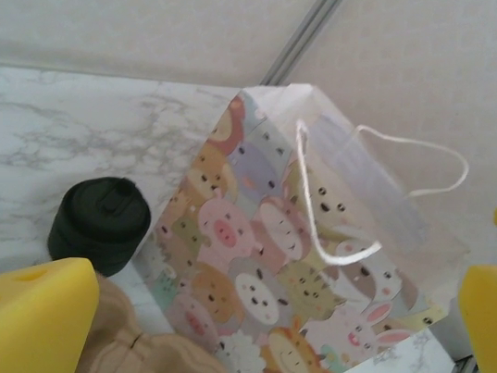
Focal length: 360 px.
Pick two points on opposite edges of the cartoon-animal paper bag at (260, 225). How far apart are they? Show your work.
Actual size ~ 20.7 cm
Opposite edges: (197, 155), (377, 353)
Size in pixels = sqrt((377 - 197)**2 + (353 - 155)**2) = 268 px
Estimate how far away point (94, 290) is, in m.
0.096
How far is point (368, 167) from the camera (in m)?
0.346
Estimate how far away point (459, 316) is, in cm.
68.0
